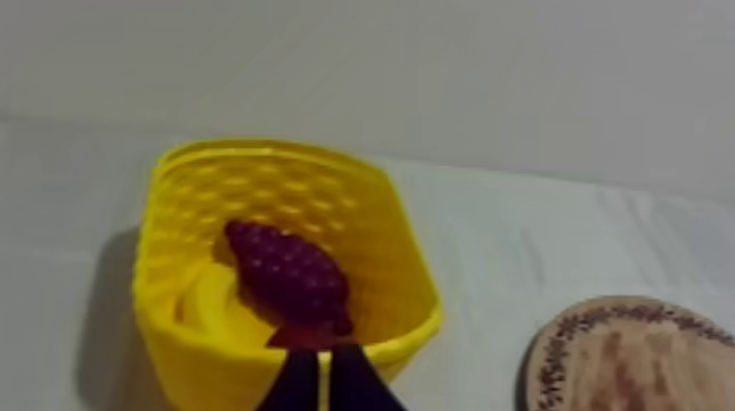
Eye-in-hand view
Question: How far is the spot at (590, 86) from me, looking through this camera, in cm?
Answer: The z-distance from the camera to the spot at (590, 86) is 70.9 cm.

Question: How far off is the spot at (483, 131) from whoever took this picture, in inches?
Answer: Along the camera's viewing axis, the spot at (483, 131) is 28.7 in out.

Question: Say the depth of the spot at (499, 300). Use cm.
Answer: Seen from the camera, the spot at (499, 300) lies at a depth of 55.3 cm.

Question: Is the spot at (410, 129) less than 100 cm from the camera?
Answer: yes

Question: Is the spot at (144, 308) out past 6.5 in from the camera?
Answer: yes

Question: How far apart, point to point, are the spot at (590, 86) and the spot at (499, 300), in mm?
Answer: The actual distance between the spot at (590, 86) and the spot at (499, 300) is close to 317 mm.

